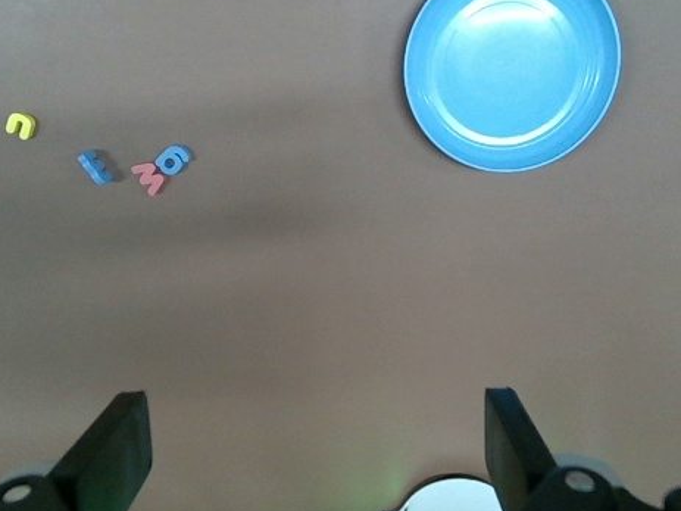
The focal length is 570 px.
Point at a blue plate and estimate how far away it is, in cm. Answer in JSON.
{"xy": [515, 44], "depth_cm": 53.4}
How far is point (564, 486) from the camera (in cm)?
10.3
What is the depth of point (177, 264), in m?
0.617
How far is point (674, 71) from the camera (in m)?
0.540
